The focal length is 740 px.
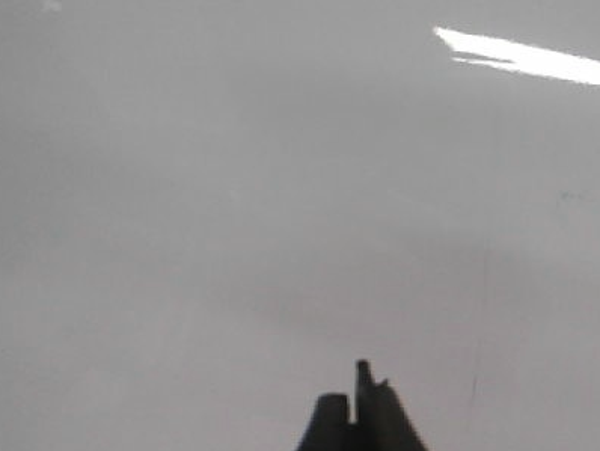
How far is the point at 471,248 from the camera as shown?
326mm

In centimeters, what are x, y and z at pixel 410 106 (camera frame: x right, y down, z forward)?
(4.8, -5.1, 32.0)

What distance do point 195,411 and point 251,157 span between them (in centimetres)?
13.3

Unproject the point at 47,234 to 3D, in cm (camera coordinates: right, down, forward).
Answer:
(-12.4, 0.5, 37.7)

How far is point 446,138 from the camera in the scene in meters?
0.319

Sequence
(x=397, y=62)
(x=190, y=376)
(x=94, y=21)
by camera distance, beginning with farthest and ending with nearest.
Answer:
(x=190, y=376), (x=94, y=21), (x=397, y=62)

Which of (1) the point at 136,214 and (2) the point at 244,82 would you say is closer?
(2) the point at 244,82

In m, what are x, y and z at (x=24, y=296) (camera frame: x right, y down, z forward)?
(-0.139, 0.036, 0.387)

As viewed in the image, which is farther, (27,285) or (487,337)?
(27,285)

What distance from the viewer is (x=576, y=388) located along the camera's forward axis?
0.326m

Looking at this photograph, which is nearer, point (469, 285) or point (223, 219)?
point (469, 285)

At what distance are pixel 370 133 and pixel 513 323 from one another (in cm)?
10.7

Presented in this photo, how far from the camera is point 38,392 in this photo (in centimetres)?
39.8

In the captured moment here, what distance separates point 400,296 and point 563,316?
0.238 feet

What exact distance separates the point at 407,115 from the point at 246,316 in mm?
123

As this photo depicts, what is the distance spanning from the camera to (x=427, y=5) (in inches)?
12.19

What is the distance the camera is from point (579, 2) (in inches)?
11.59

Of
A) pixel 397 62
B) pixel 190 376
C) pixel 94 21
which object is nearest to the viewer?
pixel 397 62

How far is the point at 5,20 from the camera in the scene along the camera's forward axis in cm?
35.9

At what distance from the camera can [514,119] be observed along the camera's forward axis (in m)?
0.310

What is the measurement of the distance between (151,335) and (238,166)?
9.8 centimetres

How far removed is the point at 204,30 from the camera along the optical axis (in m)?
0.337

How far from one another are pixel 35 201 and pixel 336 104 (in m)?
0.158
